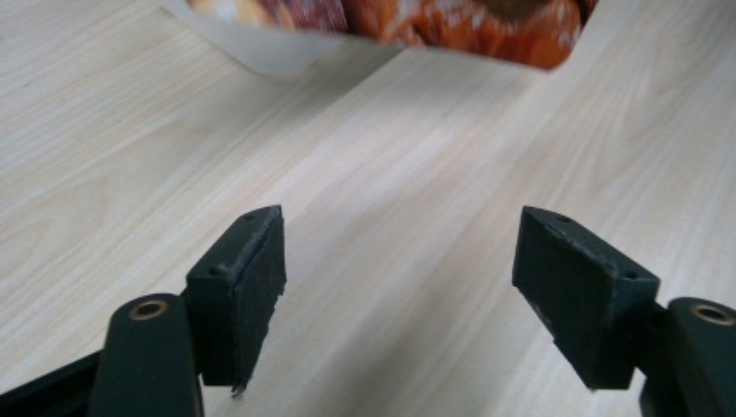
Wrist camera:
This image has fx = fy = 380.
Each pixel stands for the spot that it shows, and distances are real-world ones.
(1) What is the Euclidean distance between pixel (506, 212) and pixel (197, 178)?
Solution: ~147 mm
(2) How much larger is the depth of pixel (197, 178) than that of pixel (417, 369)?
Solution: ~40 mm
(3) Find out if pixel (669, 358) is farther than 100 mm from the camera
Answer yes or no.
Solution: no
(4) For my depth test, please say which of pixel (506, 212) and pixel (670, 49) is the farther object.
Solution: pixel (670, 49)
